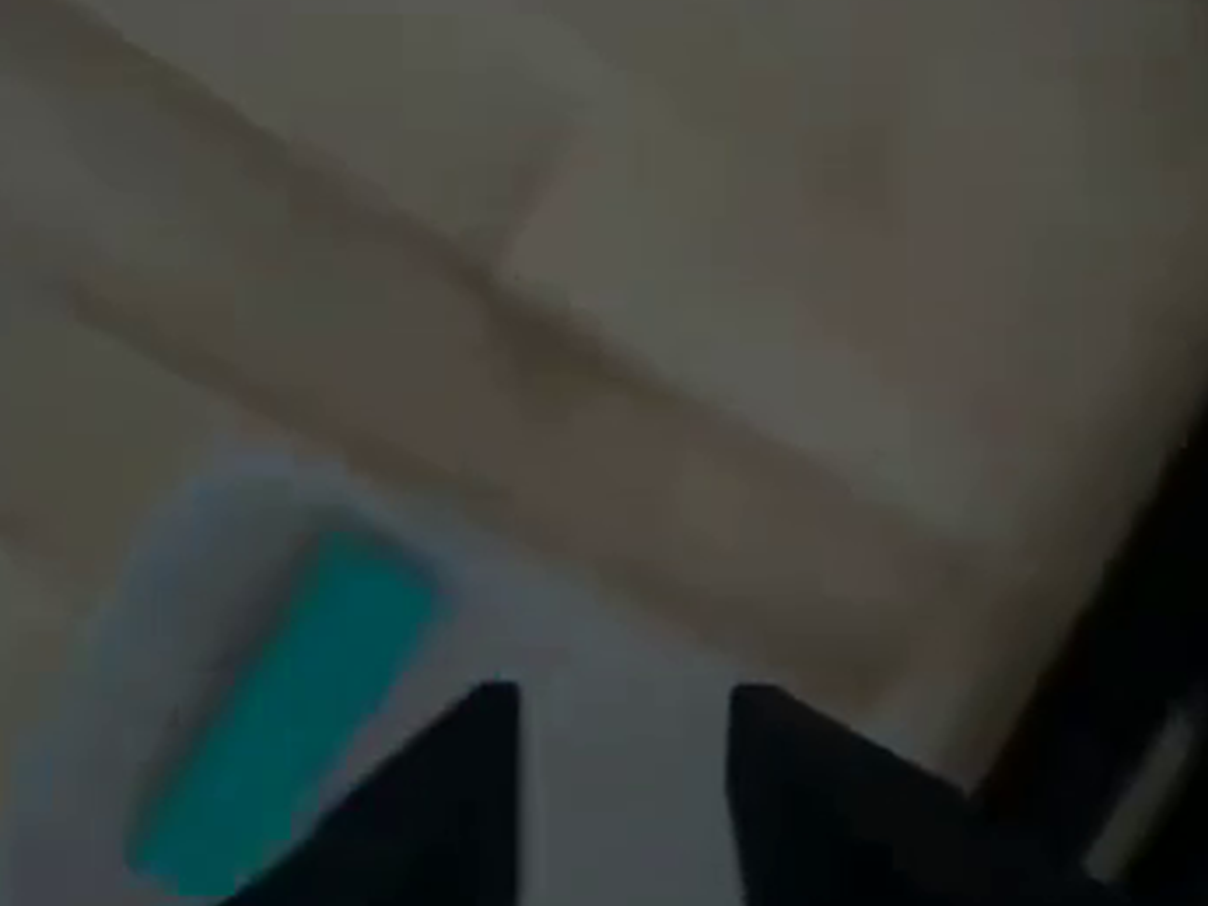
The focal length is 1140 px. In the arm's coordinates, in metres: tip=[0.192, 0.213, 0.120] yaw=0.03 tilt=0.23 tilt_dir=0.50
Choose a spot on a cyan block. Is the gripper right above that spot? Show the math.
Cyan block: at (288, 722)
Where the gripper would land: (452, 461)
Error right in the picture: about -0.034 m
Error up in the picture: about -0.049 m
Picture right, in the arm's axes = (cos(yaw), sin(yaw)) = (cos(0.03), sin(0.03)) = (1.000, 0.030)
Picture up, in the arm's axes = (-sin(yaw), cos(yaw)) = (-0.030, 1.000)
Move = error right * picture right + error up * picture up = -0.034 * (1.000, 0.030) + (-0.049) * (-0.030, 1.000) = (-0.033, -0.050) m
New position = tip + move = (0.192, 0.213) + (-0.033, -0.050) = (0.159, 0.163) m
Length of the move = sqrt((-0.033)^2 + (-0.050)^2) = 0.060 m
Lined up (within 0.02 m)? 0.060 >= 0.02, so no
